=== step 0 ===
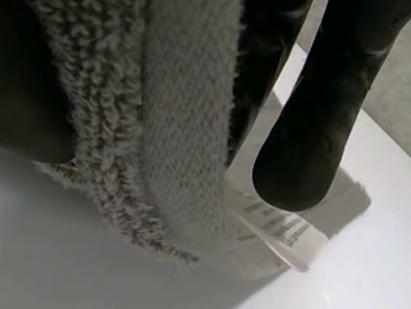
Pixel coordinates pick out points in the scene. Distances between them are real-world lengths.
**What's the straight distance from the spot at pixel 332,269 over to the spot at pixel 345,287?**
approx. 1.3 cm

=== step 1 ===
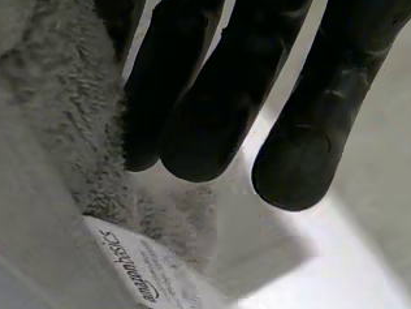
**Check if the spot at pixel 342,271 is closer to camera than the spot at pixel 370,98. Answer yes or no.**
yes

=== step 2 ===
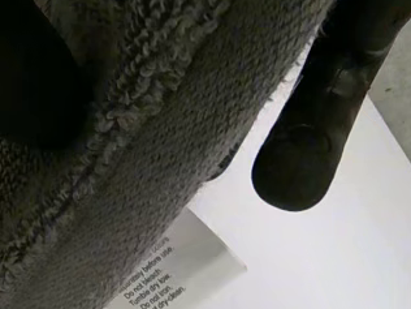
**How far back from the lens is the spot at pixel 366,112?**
approx. 52.2 cm

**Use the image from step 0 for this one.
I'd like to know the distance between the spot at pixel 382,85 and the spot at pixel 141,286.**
approx. 47.1 cm

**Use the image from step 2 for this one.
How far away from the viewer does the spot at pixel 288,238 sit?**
approx. 28.9 cm

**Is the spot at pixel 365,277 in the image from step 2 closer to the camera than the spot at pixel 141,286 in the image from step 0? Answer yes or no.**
no

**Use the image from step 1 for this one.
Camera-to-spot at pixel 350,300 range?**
approx. 44.1 cm

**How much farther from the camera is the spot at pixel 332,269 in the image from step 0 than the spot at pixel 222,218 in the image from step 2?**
6.6 cm

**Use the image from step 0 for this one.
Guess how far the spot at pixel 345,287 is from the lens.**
approx. 31.2 cm

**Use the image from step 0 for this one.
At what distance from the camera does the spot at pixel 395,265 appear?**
approx. 37.9 cm

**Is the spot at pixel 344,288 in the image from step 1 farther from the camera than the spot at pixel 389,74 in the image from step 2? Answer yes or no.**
no

